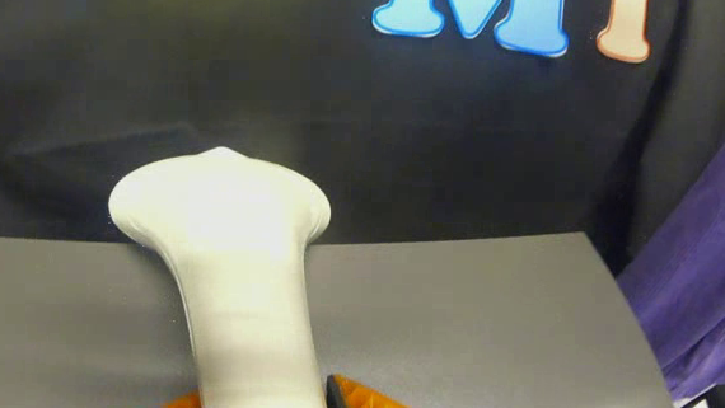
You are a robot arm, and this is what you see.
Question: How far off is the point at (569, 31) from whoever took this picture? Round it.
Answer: 67cm.

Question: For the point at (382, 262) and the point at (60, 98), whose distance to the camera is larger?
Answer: The point at (60, 98).

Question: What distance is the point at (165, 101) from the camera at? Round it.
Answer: 58cm.

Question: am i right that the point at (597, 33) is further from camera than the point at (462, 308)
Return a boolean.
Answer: True

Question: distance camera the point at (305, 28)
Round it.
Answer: 59cm.

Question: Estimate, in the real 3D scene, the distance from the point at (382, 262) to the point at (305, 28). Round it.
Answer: 50cm.

